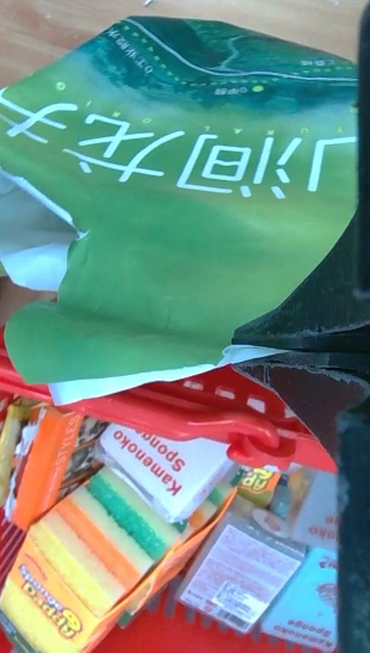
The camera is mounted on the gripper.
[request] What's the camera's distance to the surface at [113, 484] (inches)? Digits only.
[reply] 13.5
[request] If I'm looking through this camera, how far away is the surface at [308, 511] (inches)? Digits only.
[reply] 13.2
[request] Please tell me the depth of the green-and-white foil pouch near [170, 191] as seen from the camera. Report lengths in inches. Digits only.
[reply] 7.3
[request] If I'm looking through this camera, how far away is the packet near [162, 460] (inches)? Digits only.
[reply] 11.6
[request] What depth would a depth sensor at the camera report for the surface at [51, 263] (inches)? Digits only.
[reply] 7.4
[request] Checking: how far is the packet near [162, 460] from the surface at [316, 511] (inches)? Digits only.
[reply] 4.6
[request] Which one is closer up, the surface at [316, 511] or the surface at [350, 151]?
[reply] surface at [350, 151]
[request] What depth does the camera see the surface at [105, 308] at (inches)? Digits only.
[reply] 6.1
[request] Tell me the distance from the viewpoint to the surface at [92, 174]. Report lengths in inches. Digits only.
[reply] 7.6
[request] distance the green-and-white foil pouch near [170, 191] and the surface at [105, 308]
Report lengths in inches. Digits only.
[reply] 2.2
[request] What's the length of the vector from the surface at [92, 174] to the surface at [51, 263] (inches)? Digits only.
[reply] 1.4
